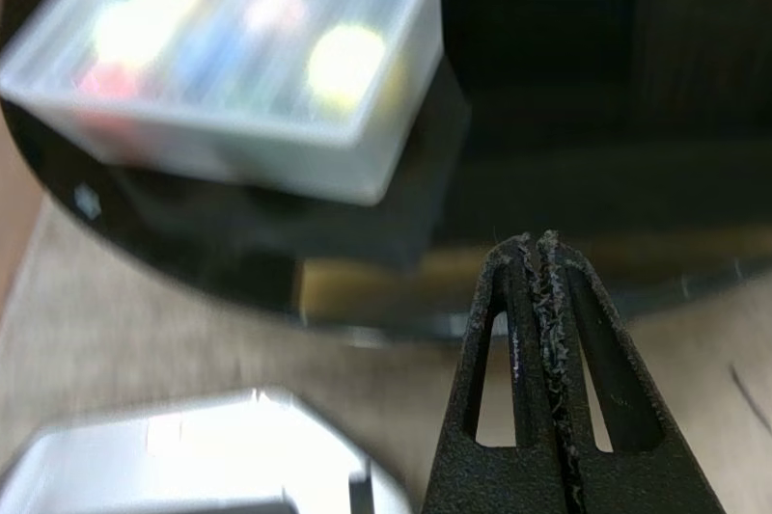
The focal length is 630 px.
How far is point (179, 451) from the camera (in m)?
0.551
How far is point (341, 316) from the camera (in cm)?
39.1
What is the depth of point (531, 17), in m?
0.478
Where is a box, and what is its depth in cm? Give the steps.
Pixel: (229, 59)
Edge pixels: (37, 11), (431, 75)
Size in pixels = √((431 − 37)² + (75 − 11)²) = 399 px
Actual size ≈ 28.3 cm
Depth = focal length × actual size / size in pixels = 630 × 28.3 / 399 = 44.7 cm
